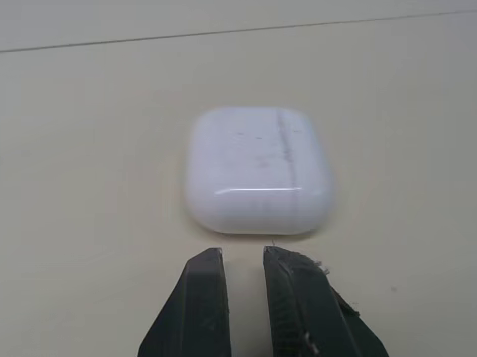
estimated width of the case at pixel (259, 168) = 1.6 inches
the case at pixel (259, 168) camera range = 4.3 inches
